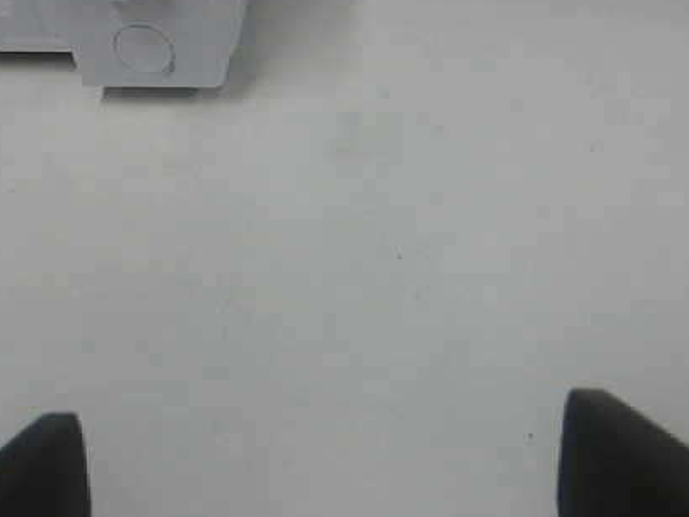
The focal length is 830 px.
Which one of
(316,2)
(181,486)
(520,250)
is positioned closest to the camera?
(181,486)

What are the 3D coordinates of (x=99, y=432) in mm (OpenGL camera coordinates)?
(-117, -83, -396)

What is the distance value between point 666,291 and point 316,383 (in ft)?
0.615

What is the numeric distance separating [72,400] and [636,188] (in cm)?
32.9

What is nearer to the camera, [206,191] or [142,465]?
[142,465]

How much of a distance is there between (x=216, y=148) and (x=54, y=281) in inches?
5.10

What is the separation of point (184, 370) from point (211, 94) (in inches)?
8.22

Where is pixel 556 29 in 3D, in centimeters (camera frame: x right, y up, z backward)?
(14.5, 15.8, -58.0)

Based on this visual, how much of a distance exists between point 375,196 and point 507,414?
15.1 centimetres

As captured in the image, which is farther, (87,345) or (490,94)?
(490,94)

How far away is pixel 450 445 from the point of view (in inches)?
15.30

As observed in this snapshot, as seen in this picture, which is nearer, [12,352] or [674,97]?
[12,352]

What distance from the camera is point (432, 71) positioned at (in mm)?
556

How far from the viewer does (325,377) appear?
412 mm

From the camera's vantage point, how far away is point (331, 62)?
22.15 inches

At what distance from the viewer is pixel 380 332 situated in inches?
16.82

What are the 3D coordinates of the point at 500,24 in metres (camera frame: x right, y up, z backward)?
(0.109, 0.163, -0.585)

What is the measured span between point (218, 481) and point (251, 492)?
0.017 meters

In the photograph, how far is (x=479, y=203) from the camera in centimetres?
48.2

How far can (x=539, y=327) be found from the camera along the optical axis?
1.406 feet

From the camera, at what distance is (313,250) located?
1.514 ft

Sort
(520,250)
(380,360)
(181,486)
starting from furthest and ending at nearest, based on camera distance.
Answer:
1. (520,250)
2. (380,360)
3. (181,486)

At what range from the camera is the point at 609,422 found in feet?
0.347
